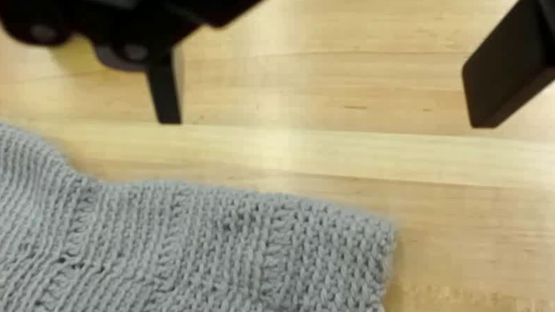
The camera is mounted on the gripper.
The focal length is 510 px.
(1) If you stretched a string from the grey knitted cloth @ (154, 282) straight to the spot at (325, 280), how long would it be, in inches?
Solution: 3.2 in
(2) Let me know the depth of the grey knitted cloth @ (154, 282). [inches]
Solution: 9.4 in
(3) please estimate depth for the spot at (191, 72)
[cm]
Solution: 28.6 cm
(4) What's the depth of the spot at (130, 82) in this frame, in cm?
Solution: 29.1 cm
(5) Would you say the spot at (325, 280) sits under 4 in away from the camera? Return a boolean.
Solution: false
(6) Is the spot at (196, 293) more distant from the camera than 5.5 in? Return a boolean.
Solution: true
